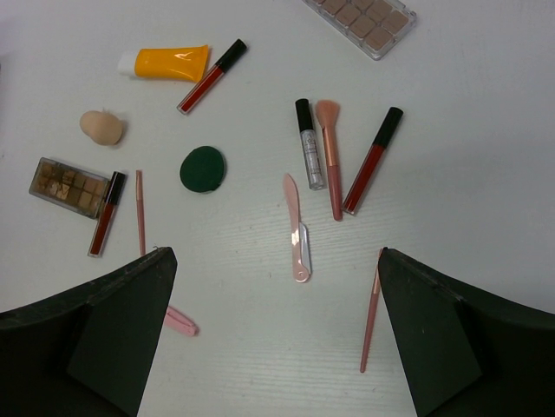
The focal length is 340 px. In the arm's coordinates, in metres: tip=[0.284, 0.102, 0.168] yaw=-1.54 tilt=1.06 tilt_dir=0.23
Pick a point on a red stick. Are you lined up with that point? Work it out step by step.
Red stick: at (372, 162)
Going straight down, the gripper lands at: (340, 261)
Error right in the picture: about 0.034 m
Error up in the picture: about 0.087 m
Picture right, in the arm's axes = (cos(yaw), sin(yaw)) = (cos(-1.54), sin(-1.54)) = (0.031, -1.000)
Picture up, in the arm's axes = (-sin(yaw), cos(yaw)) = (1.000, 0.031)
Move = error right * picture right + error up * picture up = 0.034 * (0.031, -1.000) + 0.087 * (1.000, 0.031) = (0.088, -0.031) m
New position = tip + move = (0.284, 0.102) + (0.088, -0.031) = (0.372, 0.071) m
Length of the move = sqrt(0.088^2 + (-0.031)^2) = 0.093 m
Lined up (within 0.02 m)? 0.093 >= 0.02, so no
